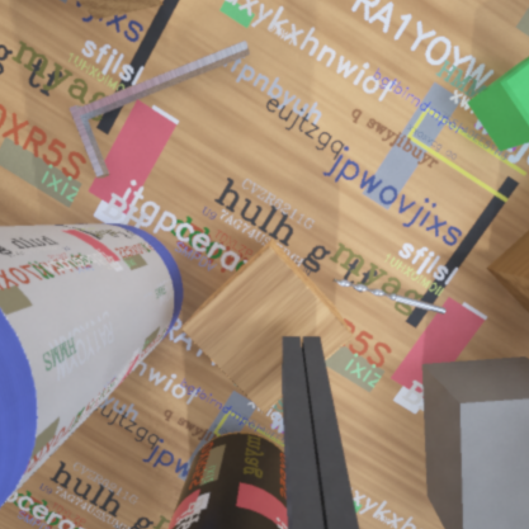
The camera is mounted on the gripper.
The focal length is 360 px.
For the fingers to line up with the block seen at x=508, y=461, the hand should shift 0.081m to the right.
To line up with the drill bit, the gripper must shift right.
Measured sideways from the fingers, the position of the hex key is 0.065m to the left.
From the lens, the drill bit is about 0.165m away.
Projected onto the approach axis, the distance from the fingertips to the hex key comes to 0.081m.
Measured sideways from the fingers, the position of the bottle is 0.056m to the left.
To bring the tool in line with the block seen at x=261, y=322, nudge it left.
